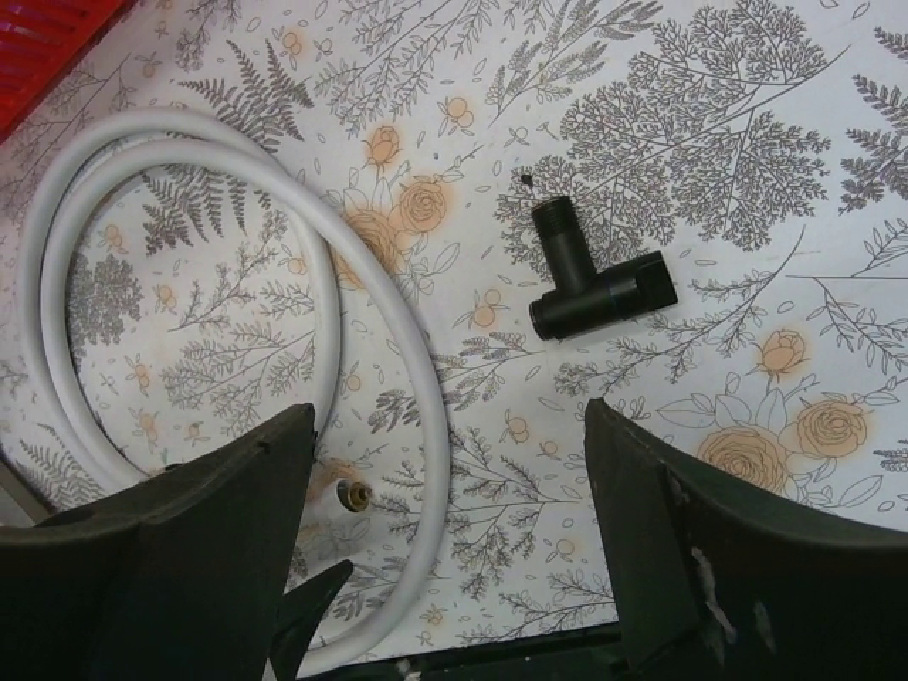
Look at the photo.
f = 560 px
Which way, right or left, should the hose near (77, 183) be pushed, as seen from the camera, to bring it to the middle of the picture? Format: JSON
Answer: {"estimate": "right"}
To stretch a string straight from the camera to one object, which needs the shorter string, the black pipe fitting near (588, 301) or the hose near (77, 183)? Format: JSON
Answer: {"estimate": "the black pipe fitting"}
If you cropped rows off the bottom of the photo one at a time, which of the black pipe fitting near (588, 301) or the hose near (77, 183) would disappear first? Format: JSON
Answer: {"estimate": "the black pipe fitting"}
Pulled directly away from the camera, would the black pipe fitting near (588, 301) lead the way ahead of the hose near (77, 183)? Format: JSON
Answer: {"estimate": "no"}
If a zoomed-in crop is centered on the hose near (77, 183) and I want it on the black pipe fitting near (588, 301) instead, which way do I slide the crop, right or left? Format: JSON
Answer: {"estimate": "right"}
